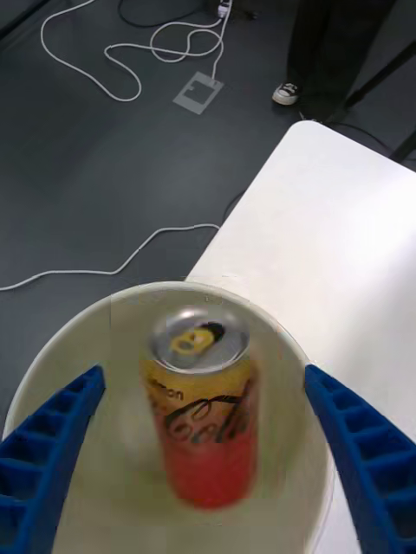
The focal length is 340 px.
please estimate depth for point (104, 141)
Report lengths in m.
~1.518 m.

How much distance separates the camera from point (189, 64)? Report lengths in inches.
~67.1 in.

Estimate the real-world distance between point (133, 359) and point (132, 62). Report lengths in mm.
~1839 mm.

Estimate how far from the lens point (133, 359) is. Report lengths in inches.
~12.1 in.

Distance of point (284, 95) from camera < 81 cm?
No.

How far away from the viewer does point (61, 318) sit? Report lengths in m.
~1.228 m.

